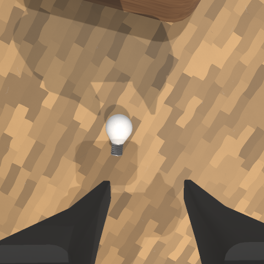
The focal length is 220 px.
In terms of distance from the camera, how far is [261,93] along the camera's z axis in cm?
21.7

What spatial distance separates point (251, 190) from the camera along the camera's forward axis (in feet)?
0.77

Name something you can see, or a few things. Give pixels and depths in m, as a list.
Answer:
- bulb [118, 132]: 0.206 m

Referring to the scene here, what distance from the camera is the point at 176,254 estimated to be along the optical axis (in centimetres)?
25.2

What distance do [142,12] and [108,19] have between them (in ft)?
0.11

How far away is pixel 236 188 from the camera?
0.23m

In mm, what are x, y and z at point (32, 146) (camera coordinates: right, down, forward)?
(-103, 15, 240)

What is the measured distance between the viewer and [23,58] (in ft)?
0.74

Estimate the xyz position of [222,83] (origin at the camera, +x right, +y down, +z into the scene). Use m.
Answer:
(0.091, -0.049, 0.218)

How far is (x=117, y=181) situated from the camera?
0.792 ft

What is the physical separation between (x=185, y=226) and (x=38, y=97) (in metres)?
0.21

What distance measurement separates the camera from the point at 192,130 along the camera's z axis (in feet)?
0.75

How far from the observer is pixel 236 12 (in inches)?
8.12

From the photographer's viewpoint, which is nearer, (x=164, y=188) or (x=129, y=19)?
(x=129, y=19)

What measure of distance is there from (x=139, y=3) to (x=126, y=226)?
0.732 ft

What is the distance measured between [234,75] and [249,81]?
15 mm
